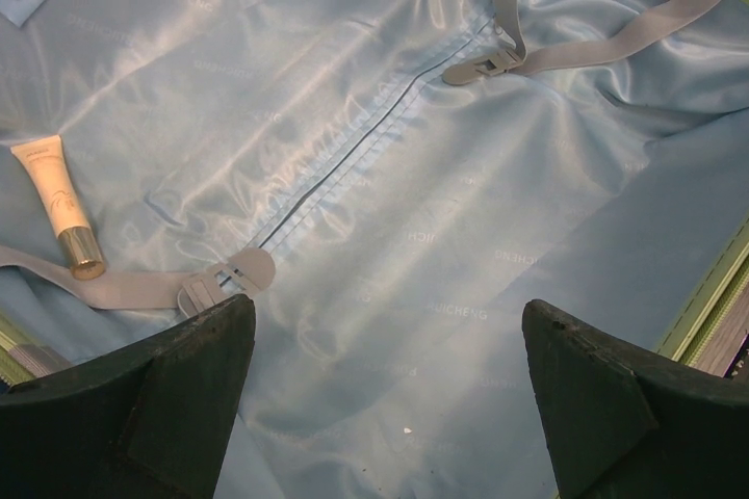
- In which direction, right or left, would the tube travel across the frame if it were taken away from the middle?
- left
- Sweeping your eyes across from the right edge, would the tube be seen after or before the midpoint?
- after
